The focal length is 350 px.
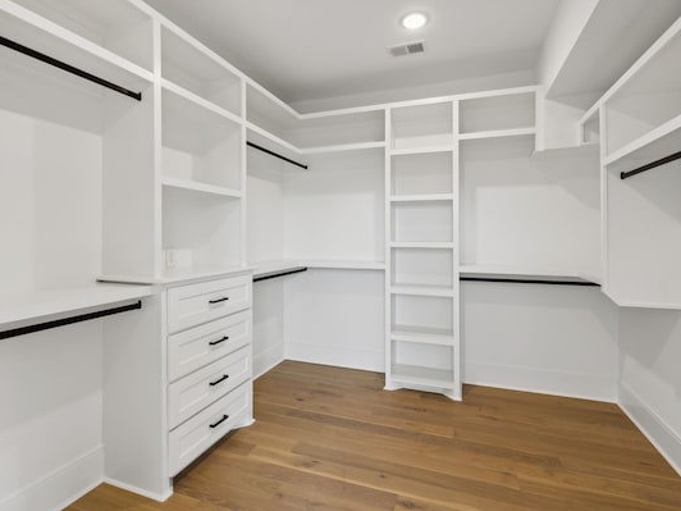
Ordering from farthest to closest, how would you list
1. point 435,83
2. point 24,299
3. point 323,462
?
point 435,83 > point 323,462 > point 24,299

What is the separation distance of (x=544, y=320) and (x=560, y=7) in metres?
2.14

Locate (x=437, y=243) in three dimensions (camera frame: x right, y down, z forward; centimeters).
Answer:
(75, -9, 268)

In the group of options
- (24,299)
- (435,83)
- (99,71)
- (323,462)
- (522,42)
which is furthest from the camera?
(435,83)

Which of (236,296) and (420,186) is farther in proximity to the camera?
(420,186)

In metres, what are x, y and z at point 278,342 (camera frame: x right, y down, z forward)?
(-0.61, 0.86, 3.43)

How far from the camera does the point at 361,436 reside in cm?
218

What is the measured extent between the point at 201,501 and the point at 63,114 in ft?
6.37

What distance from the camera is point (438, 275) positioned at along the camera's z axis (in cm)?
302

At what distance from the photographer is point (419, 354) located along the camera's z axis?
3.08 meters

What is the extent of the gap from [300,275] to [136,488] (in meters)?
2.09

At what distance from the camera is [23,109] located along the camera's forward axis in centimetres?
152

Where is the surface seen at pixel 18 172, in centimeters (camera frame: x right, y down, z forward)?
(-138, -36, 150)

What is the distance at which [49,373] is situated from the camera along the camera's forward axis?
1.59 metres

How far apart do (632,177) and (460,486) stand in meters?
1.95

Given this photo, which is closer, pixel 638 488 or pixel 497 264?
pixel 638 488

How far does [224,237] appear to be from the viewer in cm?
233

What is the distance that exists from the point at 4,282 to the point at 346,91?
280 centimetres

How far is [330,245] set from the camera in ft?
11.0

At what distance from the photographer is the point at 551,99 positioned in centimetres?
244

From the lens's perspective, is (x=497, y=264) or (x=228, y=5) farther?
(x=497, y=264)

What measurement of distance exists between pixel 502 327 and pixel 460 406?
2.52 ft

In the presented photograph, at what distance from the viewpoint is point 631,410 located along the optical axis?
2367mm
